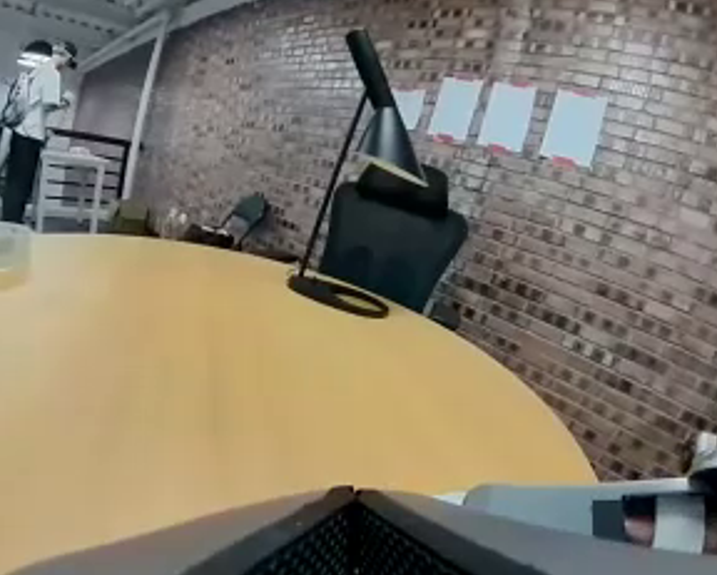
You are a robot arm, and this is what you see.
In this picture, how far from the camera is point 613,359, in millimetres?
1287 mm
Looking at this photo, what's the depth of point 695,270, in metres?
1.112 m
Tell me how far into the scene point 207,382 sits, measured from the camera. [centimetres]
35.1 cm
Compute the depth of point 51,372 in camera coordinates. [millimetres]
277 mm
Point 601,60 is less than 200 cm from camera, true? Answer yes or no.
Yes
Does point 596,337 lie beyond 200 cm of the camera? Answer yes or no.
No
